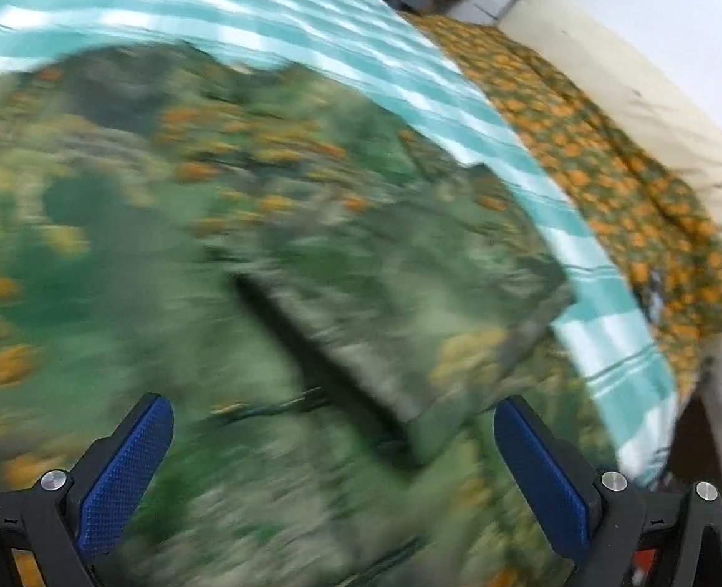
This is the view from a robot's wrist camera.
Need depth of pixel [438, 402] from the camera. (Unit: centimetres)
approximately 20.8 cm
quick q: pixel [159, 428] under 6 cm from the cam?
no
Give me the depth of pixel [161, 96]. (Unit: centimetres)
approximately 27.0 cm
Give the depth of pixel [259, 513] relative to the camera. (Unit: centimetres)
approximately 13.9 cm
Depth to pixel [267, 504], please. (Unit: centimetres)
approximately 14.3 cm
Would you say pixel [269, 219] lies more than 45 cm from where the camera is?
no
